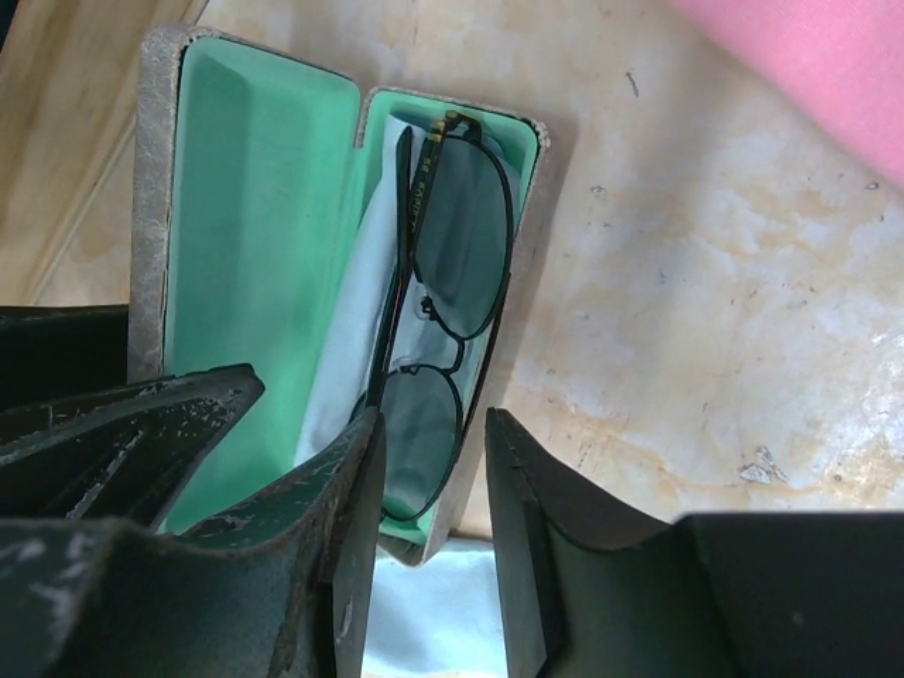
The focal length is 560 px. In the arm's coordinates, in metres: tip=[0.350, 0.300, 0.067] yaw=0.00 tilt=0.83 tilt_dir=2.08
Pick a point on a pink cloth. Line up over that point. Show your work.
Pink cloth: pixel (834, 52)
Spot straight below the gripper: (509, 379)
Gap right in the picture ≈ 0.084 m
Gap up in the picture ≈ 0.088 m
Picture right, in the arm's axes = (cos(yaw), sin(yaw)) = (cos(0.00), sin(0.00)) = (1.000, 0.000)
Picture up, in the arm's axes = (-sin(yaw), cos(yaw)) = (0.000, 1.000)
Move = gap right * picture right + gap up * picture up = 0.084 * (1.000, 0.000) + 0.088 * (0.000, 1.000) = (0.084, 0.088) m
Goal = tip + move = (0.350, 0.300) + (0.084, 0.088) = (0.434, 0.388) m
Length of the move = sqrt(0.084^2 + 0.088^2) = 0.122 m
Lined up before moving (within 0.02 m)? 0.122 >= 0.02, so no
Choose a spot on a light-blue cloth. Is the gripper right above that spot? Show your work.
Light-blue cloth: pixel (434, 622)
Spot straight below the gripper: (509, 379)
Gap right in the picture ≈ -0.027 m
Gap up in the picture ≈ -0.102 m
Picture right, in the arm's axes = (cos(yaw), sin(yaw)) = (cos(0.00), sin(0.00)) = (1.000, 0.000)
Picture up, in the arm's axes = (-sin(yaw), cos(yaw)) = (0.000, 1.000)
Move = gap right * picture right + gap up * picture up = -0.027 * (1.000, 0.000) + (-0.102) * (0.000, 1.000) = (-0.027, -0.102) m
Goal = tip + move = (0.350, 0.300) + (-0.027, -0.102) = (0.323, 0.198) m
Length of the move = sqrt((-0.027)^2 + (-0.102)^2) = 0.106 m
Lined up (within 0.02 m)? 0.106 >= 0.02, so no
